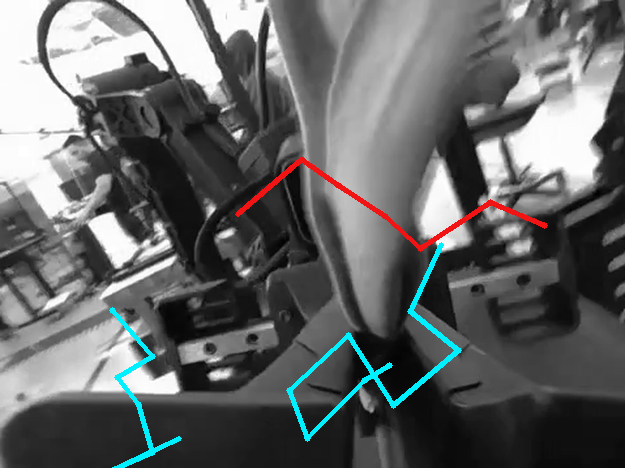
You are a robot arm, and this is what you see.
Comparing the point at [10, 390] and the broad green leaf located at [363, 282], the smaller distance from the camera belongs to the broad green leaf located at [363, 282].
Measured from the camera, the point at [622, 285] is 57 cm away.
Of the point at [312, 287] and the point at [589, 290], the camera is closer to the point at [312, 287].
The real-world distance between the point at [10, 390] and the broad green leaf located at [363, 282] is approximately 454 cm.
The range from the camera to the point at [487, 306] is 18 cm.
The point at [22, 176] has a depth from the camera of 486 cm.
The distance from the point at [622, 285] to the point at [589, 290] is 5 cm.
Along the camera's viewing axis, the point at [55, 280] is 522 cm out.
